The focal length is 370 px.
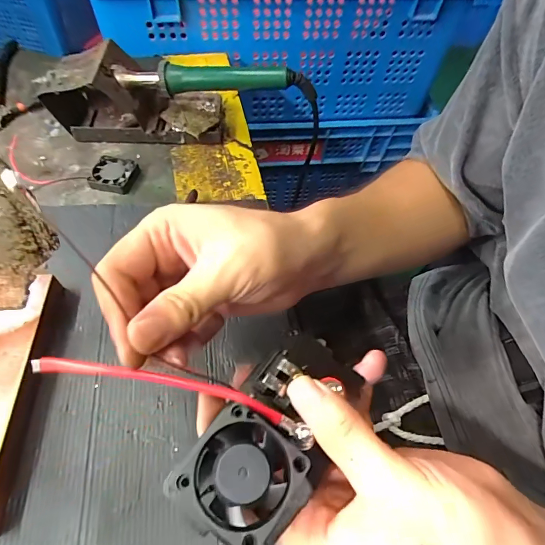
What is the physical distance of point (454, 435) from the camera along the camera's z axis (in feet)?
1.026

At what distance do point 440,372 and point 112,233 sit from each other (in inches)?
12.98

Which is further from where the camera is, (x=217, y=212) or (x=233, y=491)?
(x=217, y=212)

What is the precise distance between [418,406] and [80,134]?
439 mm

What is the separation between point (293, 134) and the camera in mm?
685

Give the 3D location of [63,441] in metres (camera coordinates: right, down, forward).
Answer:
(-0.140, 0.113, 0.247)

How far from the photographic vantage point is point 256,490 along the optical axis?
145 mm

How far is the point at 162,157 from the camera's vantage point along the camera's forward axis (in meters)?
0.408

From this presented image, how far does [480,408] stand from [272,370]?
0.227 m

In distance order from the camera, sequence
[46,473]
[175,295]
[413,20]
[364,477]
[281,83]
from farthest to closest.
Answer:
[413,20]
[281,83]
[46,473]
[175,295]
[364,477]

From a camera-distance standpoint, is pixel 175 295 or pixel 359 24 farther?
pixel 359 24

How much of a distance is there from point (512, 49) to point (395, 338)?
253mm

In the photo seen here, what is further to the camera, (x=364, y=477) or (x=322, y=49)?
(x=322, y=49)

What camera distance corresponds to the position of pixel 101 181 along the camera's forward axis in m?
0.370

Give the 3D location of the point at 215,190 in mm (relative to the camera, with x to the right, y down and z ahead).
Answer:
(-60, -85, 385)

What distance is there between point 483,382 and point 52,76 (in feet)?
1.655

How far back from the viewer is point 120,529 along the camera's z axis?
0.223m

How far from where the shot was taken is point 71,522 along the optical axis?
223mm

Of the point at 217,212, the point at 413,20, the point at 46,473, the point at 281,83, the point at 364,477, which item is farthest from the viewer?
the point at 413,20

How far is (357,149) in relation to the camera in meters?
0.736

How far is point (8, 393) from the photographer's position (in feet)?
0.801

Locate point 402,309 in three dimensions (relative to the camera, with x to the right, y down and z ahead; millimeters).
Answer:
(150, 43, 428)

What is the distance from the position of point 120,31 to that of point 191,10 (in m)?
0.103
